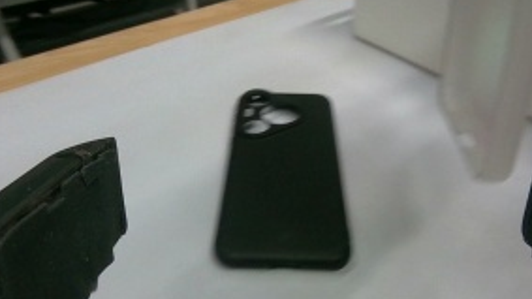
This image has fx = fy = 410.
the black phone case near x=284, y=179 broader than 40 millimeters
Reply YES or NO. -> YES
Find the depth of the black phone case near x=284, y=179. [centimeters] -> 26.4
